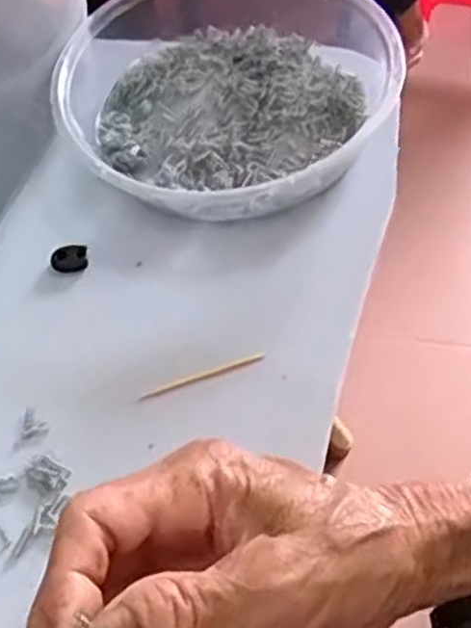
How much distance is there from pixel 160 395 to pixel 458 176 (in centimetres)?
175.3

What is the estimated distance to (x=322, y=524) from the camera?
23.5 centimetres

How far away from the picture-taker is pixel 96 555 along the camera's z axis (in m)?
0.230

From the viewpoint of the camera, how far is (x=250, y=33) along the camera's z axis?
46.6 centimetres

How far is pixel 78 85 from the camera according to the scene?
440 mm

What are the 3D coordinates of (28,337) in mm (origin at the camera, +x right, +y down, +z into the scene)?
(-101, 11, 363)

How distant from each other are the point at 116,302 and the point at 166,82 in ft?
0.512

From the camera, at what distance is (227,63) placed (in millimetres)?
455

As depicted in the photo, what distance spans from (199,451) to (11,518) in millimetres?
107

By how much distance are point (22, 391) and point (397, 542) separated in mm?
187

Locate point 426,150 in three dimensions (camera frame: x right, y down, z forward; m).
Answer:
(0.476, -0.409, 1.860)

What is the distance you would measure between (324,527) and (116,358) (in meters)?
0.155

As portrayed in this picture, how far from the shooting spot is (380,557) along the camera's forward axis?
235mm

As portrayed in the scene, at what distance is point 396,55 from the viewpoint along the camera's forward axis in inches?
15.47

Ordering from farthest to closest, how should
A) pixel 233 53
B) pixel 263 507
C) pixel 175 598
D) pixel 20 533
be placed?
pixel 233 53 > pixel 20 533 > pixel 263 507 > pixel 175 598

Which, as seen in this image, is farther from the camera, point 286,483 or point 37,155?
point 37,155

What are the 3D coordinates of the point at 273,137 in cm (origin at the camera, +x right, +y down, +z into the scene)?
(2.1, -9.9, 41.3)

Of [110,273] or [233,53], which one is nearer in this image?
[110,273]

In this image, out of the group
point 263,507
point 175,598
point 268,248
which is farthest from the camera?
point 268,248

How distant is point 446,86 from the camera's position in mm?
1718

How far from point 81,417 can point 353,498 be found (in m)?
0.142

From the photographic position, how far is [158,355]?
1.169ft
